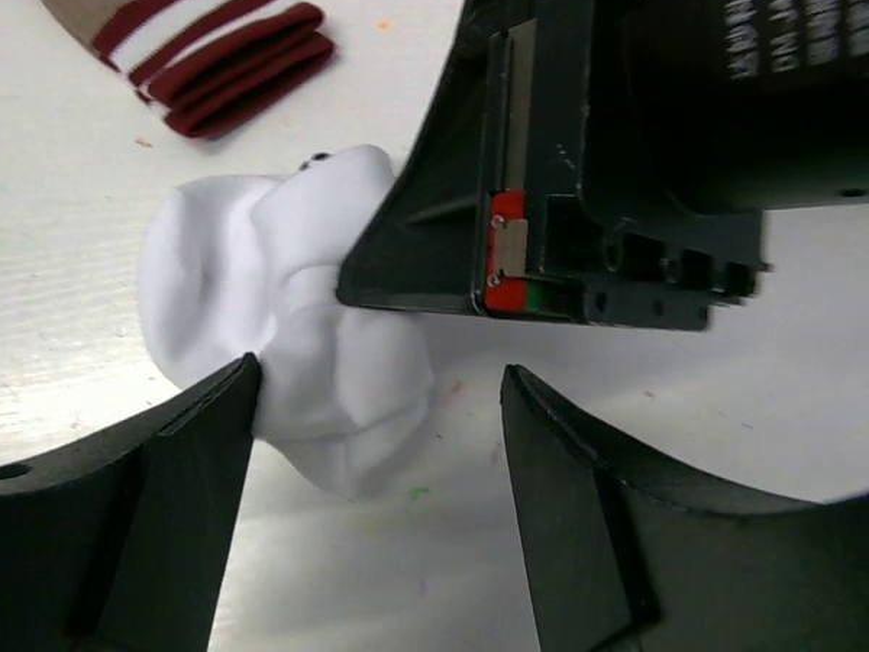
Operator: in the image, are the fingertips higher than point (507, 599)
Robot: yes
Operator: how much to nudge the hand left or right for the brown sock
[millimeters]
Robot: left 72 millimeters
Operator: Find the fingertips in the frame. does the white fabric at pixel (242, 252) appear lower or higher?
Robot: higher
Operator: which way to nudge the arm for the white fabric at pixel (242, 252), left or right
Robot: left
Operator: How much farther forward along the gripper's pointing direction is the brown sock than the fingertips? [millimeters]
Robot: 139 millimeters
